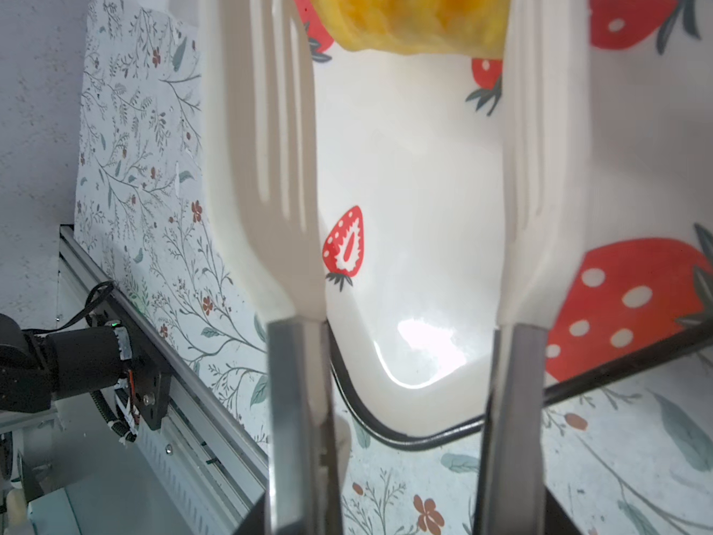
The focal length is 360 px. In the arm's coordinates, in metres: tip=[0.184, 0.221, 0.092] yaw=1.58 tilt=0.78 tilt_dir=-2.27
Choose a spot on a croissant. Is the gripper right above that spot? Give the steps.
Croissant: at (403, 0)
Spot straight below the gripper: (511, 386)
Error right in the picture: about -0.010 m
Error up in the picture: about 0.126 m
Picture right, in the arm's axes = (cos(yaw), sin(yaw)) = (cos(1.58), sin(1.58)) = (-0.009, 1.000)
Picture up, in the arm's axes = (-sin(yaw), cos(yaw)) = (-1.000, -0.009)
Move = error right * picture right + error up * picture up = -0.010 * (-0.009, 1.000) + 0.126 * (-1.000, -0.009) = (-0.126, -0.011) m
New position = tip + move = (0.184, 0.221) + (-0.126, -0.011) = (0.058, 0.210) m
Length of the move = sqrt((-0.126)^2 + (-0.011)^2) = 0.126 m
Lined up (within 0.02 m)? 0.126 >= 0.02, so no
